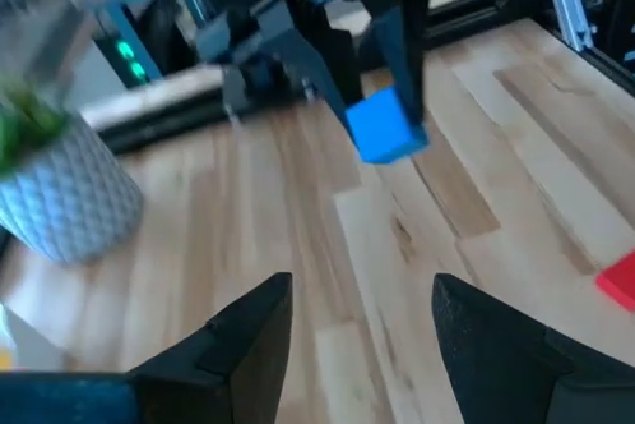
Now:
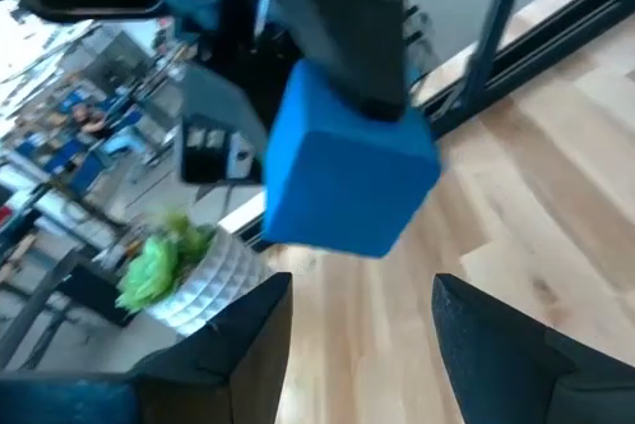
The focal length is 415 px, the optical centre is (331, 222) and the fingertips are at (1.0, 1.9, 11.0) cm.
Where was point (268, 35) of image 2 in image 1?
out of view
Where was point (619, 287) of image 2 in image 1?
[458, 235]
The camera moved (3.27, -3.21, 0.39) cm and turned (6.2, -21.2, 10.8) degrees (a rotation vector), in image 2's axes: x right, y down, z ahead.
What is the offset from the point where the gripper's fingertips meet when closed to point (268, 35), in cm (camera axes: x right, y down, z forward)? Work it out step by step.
In image 1: out of view, so can't triangulate
Depth ≈ 14.5 cm
Right of the camera = (x - centre x) * depth / focal length = (268 - 331) * 14.5 / 415 = -2.2 cm
Down from the camera = (y - centre y) * depth / focal length = (35 - 222) * 14.5 / 415 = -6.5 cm
Offset = (right, down, depth) - fingertips = (-2.2, -6.5, 14.5) - (1.0, 1.9, 11.0) = (-3.2, -8.4, 3.5) cm
Is that point where the fingertips would close? no
